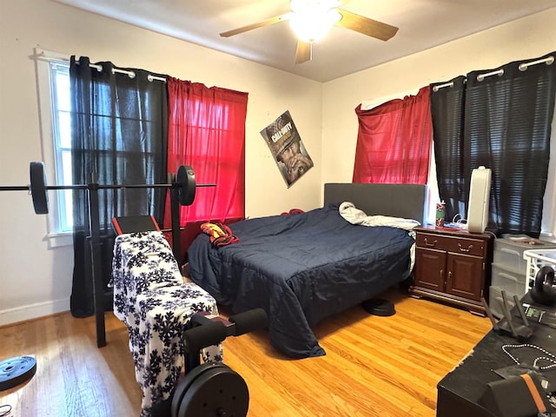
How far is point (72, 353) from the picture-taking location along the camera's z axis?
2.15m

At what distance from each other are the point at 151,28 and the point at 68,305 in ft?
9.09

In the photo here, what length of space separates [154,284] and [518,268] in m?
2.80

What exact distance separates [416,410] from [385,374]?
309 mm

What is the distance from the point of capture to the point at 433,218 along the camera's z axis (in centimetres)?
356

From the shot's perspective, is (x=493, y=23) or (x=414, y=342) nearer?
(x=414, y=342)

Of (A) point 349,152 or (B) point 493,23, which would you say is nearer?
(B) point 493,23

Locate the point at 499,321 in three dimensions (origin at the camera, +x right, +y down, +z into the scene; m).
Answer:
(0.73, 0.37, 1.01)

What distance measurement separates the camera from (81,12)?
271cm

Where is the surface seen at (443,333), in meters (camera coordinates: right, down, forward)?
(1.32, 0.99, 2.44)

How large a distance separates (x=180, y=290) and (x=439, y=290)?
2.52m

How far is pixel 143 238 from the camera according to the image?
2033 mm

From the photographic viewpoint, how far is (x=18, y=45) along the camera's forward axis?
2.48 metres

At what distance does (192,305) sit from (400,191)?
295cm

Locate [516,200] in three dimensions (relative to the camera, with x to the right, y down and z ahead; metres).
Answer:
(2.20, -0.08, 2.82)

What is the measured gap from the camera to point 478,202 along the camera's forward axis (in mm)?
2754

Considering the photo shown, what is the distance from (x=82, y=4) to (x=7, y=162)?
1.47 meters

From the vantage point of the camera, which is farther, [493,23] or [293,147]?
[293,147]

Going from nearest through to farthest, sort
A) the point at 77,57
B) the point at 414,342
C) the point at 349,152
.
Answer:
1. the point at 414,342
2. the point at 77,57
3. the point at 349,152

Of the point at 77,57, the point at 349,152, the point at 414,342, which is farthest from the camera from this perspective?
the point at 349,152

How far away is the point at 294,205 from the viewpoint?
15.0 ft

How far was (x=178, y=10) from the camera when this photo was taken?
269 centimetres

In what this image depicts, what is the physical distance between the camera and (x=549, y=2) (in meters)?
2.56
